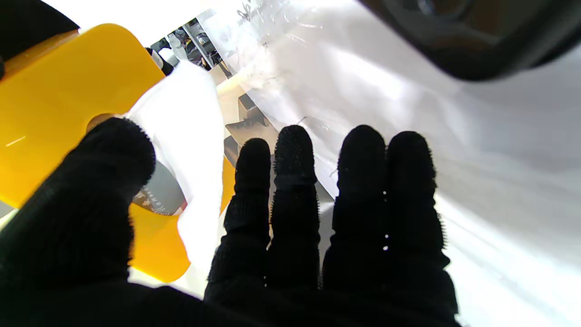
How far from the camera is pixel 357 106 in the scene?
16.0 centimetres

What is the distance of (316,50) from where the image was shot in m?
0.17

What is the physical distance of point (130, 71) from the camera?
0.14 meters

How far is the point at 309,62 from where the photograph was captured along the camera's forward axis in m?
0.19

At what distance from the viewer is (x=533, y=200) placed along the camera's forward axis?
0.279 ft

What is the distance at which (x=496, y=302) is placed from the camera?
0.16 metres

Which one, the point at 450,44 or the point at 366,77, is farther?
the point at 366,77

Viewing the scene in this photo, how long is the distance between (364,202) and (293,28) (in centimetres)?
14.8

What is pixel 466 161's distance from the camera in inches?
4.05

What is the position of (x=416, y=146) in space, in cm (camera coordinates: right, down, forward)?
(4.3, -0.7, 8.4)

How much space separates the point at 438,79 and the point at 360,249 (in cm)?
6.7

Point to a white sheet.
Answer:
(190,136)

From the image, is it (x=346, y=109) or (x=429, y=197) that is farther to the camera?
(x=346, y=109)

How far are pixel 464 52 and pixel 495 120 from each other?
0.02 m

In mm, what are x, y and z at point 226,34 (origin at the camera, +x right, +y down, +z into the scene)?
(-109, -238, 442)

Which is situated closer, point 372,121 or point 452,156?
point 452,156

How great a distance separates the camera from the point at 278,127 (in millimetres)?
630

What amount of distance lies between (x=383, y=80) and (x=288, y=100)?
0.22 m
